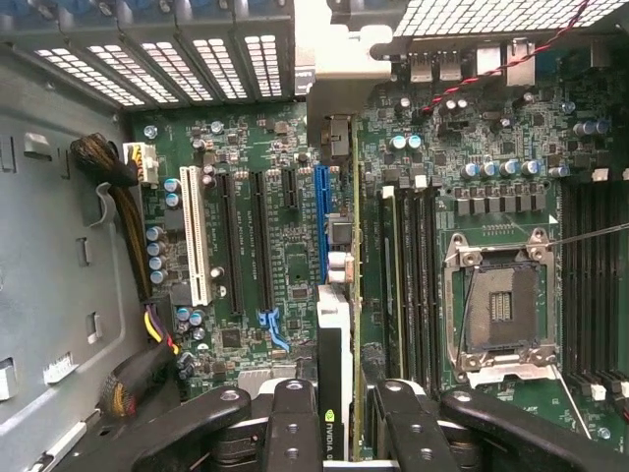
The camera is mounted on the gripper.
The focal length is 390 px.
Query: Given the gpu located at 333,339 and the bare processor socket located at 501,308, return the one farther from the camera.
Result: the bare processor socket
Query: Given pixel 33,372 and pixel 266,346, return the one farther from the camera.
Result: pixel 266,346
Query: Given pixel 497,230 and pixel 440,39, return the one farther from the camera.
Result: pixel 497,230
Query: What's the depth to pixel 537,66? Measure in millimetres.
Result: roughly 245 mm
Query: Estimate depth: pixel 153,180. Measure in millimetres.
Result: roughly 237 mm
Query: I want to know how far pixel 583,214 is from the camera. Measure in millimetres.
Result: roughly 255 mm
